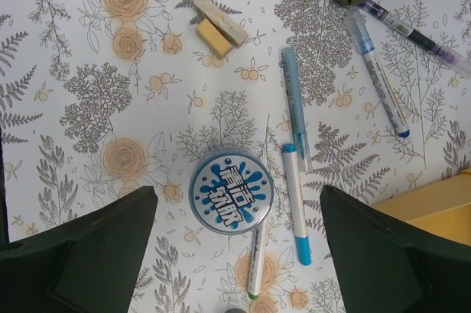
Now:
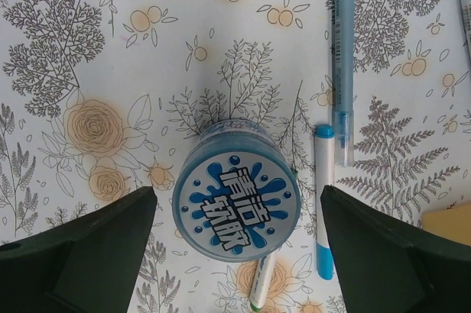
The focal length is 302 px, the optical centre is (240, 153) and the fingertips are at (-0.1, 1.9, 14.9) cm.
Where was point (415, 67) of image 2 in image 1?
[344, 100]
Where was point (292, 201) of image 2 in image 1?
[267, 186]
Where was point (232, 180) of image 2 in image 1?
[227, 175]
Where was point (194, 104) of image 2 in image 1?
[195, 137]
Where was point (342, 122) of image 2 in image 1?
[300, 140]
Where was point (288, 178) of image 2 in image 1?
[263, 171]
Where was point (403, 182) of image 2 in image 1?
[352, 182]
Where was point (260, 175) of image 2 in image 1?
[245, 170]
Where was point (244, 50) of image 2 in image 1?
[227, 97]
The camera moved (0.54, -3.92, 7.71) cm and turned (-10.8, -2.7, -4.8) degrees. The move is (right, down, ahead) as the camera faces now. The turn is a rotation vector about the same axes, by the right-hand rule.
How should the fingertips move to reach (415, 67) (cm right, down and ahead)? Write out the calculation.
Same point in image 1: (344, 100)
Lens distortion: small
Corrected for the turn = (344, 100) rotated by (10.8, 2.7, 4.8) degrees = (373, 47)
Parallax in x = 373 - 415 = -42 px
Pixels from centre = 373 - 240 = 133 px
Depth = (focal length * move right - pixels from centre * move ahead) / parallax = (302 * 0.54 - 133 * 7.71) / (-42) = (163.08 - 1025.43) / (-42) = -862.35 / (-42) = 20.5 cm
Right of the camera ≈ 12.0 cm
Down from the camera ≈ -6.0 cm
Offset = (right, down, depth) - fingertips = (12.0, -6.0, 20.5) - (-0.1, 1.9, 14.9) = (12.1, -7.9, 5.6) cm
Would closing now pinch that exact spot? no
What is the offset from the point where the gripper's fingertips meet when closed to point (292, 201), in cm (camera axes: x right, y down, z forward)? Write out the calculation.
Same point in image 1: (267, 186)
Lens distortion: small
Corrected for the turn = (267, 186) rotated by (10.8, 2.7, 4.8) degrees = (281, 132)
Parallax in y = 132 - 201 = -69 px
Pixels from centre = 132 - 153 = -21 px
Depth = (focal length * move down - pixels from centre * move ahead) / parallax = (302 * (-3.92) - (-21) * 7.71) / (-69) = (-1183.84 - (-161.91)) / (-69) = -1021.93 / (-69) = 14.8 cm
Right of the camera = (x - centre x) * depth / focal length = (292 - 240) * 14.8 / 302 = 2.5 cm
Down from the camera = (y - centre y) * depth / focal length = (201 - 153) * 14.8 / 302 = 2.4 cm
Offset = (right, down, depth) - fingertips = (2.5, 2.4, 14.8) - (-0.1, 1.9, 14.9) = (2.6, 0.5, -0.1) cm
Would closing now pinch that exact spot? maybe
